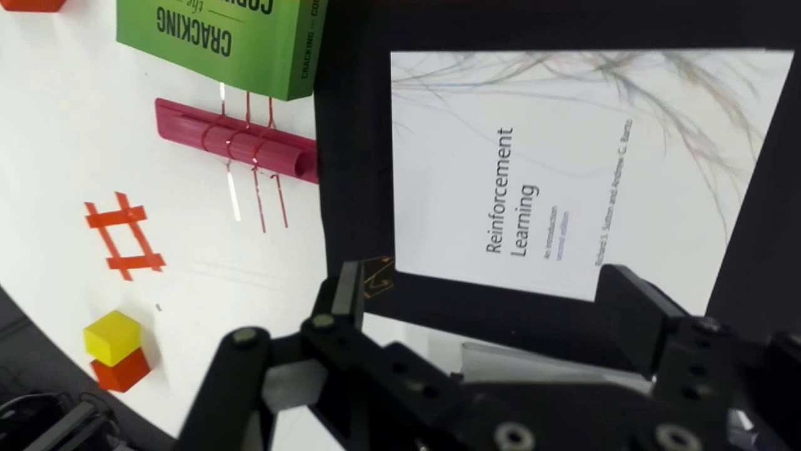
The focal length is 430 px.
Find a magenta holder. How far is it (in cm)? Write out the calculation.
Location: (238, 135)
Opposite edges: (231, 159), (243, 120)
Size in pixels = √((243 − 231)² + (159 − 120)²) = 41 px
Real size ≈ 4.2 cm
Depth = focal length × real size ÷ size in pixels = 430 × 4.2 ÷ 41 = 44.0 cm
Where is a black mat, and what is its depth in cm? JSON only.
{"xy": [356, 156], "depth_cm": 39.4}
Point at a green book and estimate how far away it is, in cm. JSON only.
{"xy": [218, 44], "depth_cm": 33.8}
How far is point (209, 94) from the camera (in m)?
0.428
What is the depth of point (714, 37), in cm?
27.4
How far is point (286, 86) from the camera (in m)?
0.341
